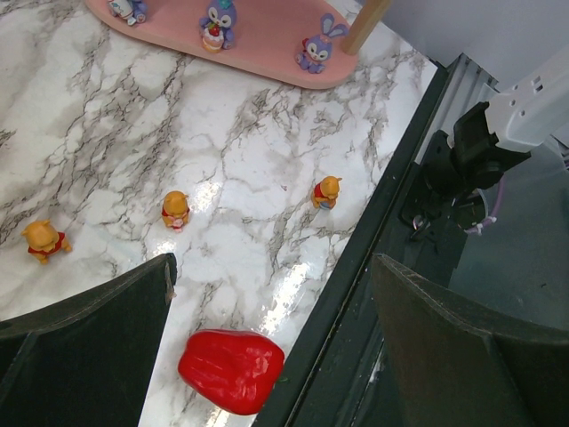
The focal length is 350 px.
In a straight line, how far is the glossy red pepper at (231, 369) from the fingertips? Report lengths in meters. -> ~0.196 m
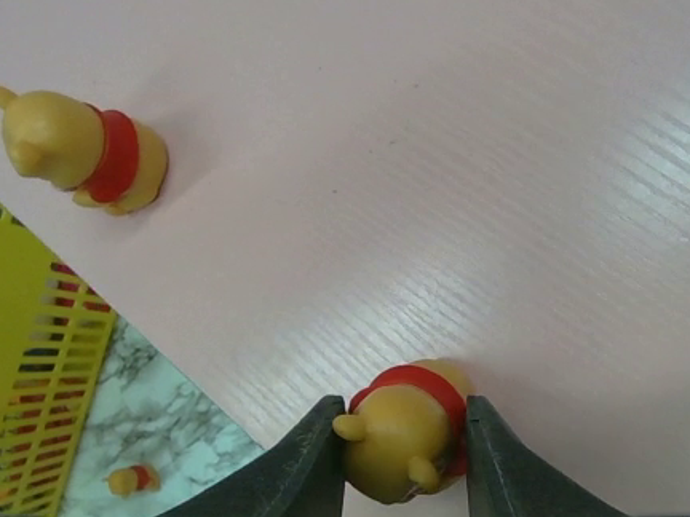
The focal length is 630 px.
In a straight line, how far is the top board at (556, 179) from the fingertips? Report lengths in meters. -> ~0.070 m
